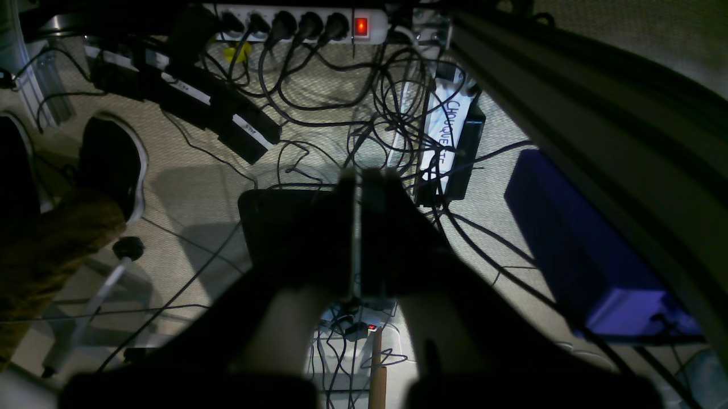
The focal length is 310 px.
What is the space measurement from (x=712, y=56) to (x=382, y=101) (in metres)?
0.75

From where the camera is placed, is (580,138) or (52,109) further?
(52,109)

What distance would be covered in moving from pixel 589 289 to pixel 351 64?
0.65m

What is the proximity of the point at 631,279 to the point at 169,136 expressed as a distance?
3.097ft

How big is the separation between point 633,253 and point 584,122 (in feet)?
0.28

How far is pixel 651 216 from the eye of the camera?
0.462 feet

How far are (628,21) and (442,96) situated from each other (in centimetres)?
44.5

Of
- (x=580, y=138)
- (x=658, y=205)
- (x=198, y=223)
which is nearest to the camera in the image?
(x=658, y=205)

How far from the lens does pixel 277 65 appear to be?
0.69 metres

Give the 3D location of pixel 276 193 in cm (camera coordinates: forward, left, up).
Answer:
(84.2, 25.4, 3.6)

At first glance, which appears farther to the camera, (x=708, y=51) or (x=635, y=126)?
(x=708, y=51)

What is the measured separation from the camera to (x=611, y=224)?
161 mm

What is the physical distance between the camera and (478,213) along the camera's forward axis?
2.879ft

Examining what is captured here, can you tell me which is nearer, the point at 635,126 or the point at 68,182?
the point at 635,126

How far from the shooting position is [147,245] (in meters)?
1.01

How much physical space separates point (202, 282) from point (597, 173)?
48.04 inches

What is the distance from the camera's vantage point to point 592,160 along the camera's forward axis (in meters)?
0.18

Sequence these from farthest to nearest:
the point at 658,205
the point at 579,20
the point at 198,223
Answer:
the point at 198,223, the point at 579,20, the point at 658,205

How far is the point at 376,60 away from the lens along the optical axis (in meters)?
0.67

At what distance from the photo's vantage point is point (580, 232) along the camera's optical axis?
0.528ft

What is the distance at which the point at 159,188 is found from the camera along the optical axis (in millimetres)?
886

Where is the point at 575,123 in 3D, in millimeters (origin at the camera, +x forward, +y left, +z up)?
(197, -132, 54)

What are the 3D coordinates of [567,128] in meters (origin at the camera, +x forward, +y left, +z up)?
(0.205, -0.132, 0.053)
